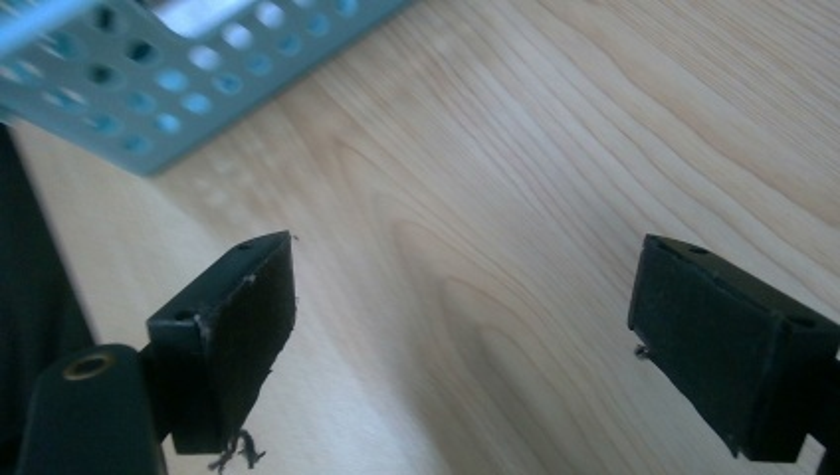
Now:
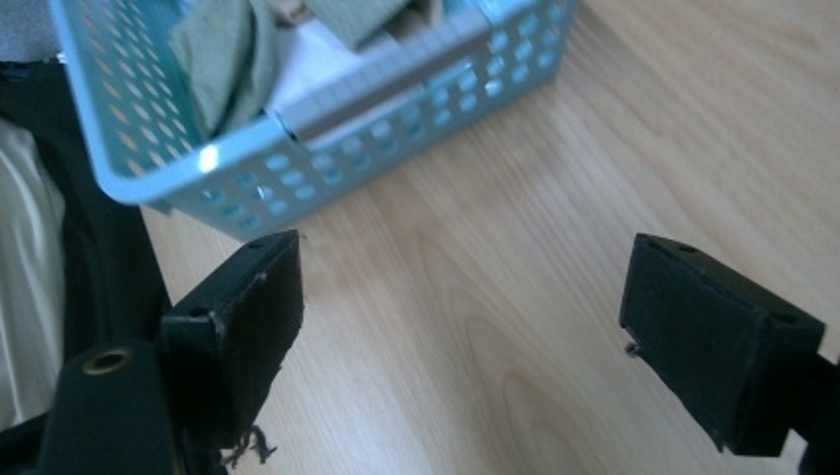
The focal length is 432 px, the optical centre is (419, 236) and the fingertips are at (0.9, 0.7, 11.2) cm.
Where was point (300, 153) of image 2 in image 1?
[169, 39]
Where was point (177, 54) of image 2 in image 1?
out of view
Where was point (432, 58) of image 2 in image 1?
out of view
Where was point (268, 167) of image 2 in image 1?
[128, 57]
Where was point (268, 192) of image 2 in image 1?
[144, 99]
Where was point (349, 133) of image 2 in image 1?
[226, 15]
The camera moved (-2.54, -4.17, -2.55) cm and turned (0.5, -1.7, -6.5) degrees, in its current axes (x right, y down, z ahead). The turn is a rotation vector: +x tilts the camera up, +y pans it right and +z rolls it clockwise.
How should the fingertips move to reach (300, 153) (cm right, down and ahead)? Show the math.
Same point in image 1: (169, 39)
Lens distortion: small
With the camera's turn undone = (169, 39) rotated by (-0.5, 1.7, 6.5) degrees = (210, 21)
Parallax in y = 21 − 153 = -132 px
Pixels from centre = 21 − 236 = -215 px
Depth = (focal length × move down − pixels from centre × move ahead) ÷ parallax = (432 × (-4.17) − (-215) × (-2.55)) ÷ (-132) = (-1801.44 − 548.25) ÷ (-132) = -2349.69 ÷ (-132) = 17.8 cm
Right of the camera = (x − centre x) × depth ÷ focal length = (300 − 419) × 17.8 ÷ 432 = -4.9 cm
Down from the camera = (y − centre y) × depth ÷ focal length = (153 − 236) × 17.8 ÷ 432 = -3.4 cm
From the fingertips = (right, down, depth) − fingertips = (-4.9, -3.4, 17.8) − (0.9, 0.7, 11.2) = (-5.8, -4.1, 6.6) cm
Between the fingers? no
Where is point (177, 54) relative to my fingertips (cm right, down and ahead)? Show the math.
Same point in image 1: out of view, so can't triangulate
Depth ≈ 23.9 cm
Right of the camera ≈ -13.5 cm
Down from the camera ≈ -10.2 cm
From the fingertips = (right, down, depth) − fingertips = (-13.5, -10.2, 23.9) − (0.9, 0.7, 11.2) = (-14.4, -10.9, 12.7) cm
Between the fingers? no
